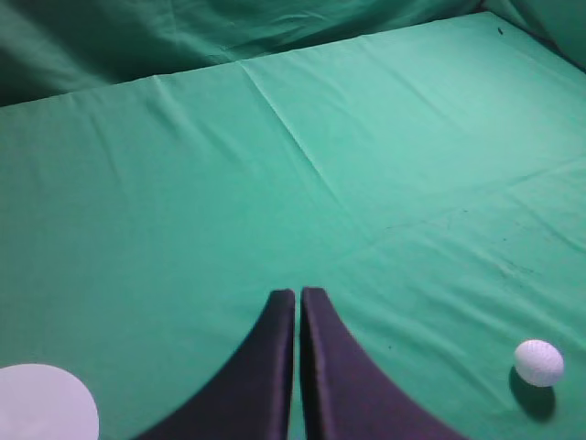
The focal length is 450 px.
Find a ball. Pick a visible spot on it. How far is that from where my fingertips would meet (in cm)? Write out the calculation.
Where the fingertips would meet: pixel (301, 322), depth ≈ 12.0 cm
Ball: pixel (537, 359), depth ≈ 39.6 cm
Forward = object depth - fingertip depth = 39.6 - 12.0 = 27.6 cm
Right of the fingertips ≈ 21.1 cm
Down from the fingertips ≈ 10.4 cm
Total distance = √(forward² + right² + down²) = √(27.6² + 21.1² + 10.4²) = 36.3 cm
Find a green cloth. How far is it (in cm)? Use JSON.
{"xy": [397, 170], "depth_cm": 57.4}
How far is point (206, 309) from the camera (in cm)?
42.7
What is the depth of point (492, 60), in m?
0.767
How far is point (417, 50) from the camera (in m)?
0.762
